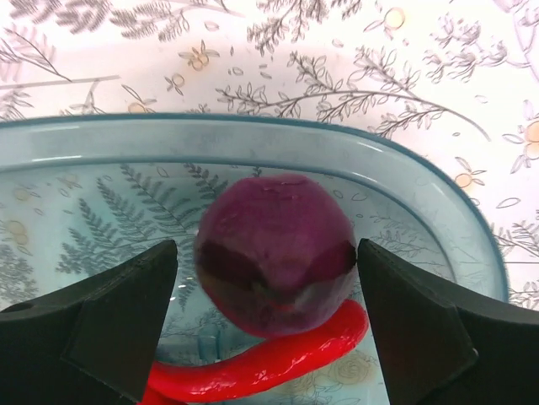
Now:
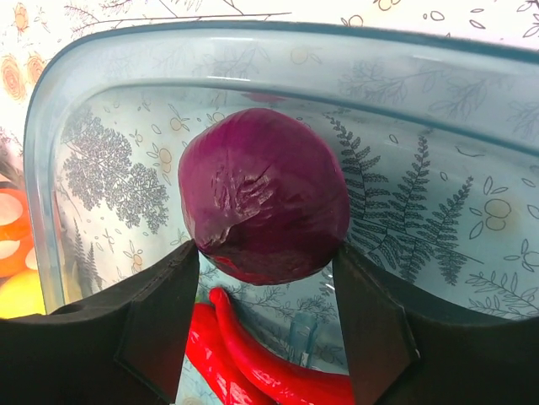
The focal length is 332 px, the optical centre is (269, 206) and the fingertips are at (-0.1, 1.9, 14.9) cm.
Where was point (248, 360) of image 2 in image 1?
[175, 384]
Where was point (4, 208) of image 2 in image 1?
out of view
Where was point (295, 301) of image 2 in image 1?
[193, 320]
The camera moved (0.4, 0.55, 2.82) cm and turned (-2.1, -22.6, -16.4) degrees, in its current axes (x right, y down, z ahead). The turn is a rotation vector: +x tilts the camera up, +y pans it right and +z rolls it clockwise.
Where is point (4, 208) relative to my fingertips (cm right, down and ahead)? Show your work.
In image 1: out of view, so can't triangulate
Estimated depth ≈ 26.4 cm
Right of the camera ≈ -21.4 cm
Down from the camera ≈ 0.2 cm
From the fingertips = (right, down, depth) - fingertips = (-21.4, 0.2, 26.4) - (-0.1, 1.9, 14.9) = (-21.3, -1.7, 11.5) cm
Between the fingers? no
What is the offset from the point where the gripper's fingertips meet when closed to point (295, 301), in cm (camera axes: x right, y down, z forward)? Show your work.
In image 1: (193, 320)
Lens distortion: small
Without the rotation = (193, 320) rotated by (2.1, 22.6, 16.4) degrees = (298, 297)
Shift in y = 297 - 301 = -4 px, too small to triangulate
Estimated depth ≈ 19.3 cm
Right of the camera = (x - centre x) × depth / focal length = (295 - 269) × 19.3 / 332 = 1.5 cm
Down from the camera = (y - centre y) × depth / focal length = (301 - 206) × 19.3 / 332 = 5.5 cm
From the fingertips = (right, down, depth) - fingertips = (1.5, 5.5, 19.3) - (-0.1, 1.9, 14.9) = (1.6, 3.6, 4.4) cm
Between the fingers? no
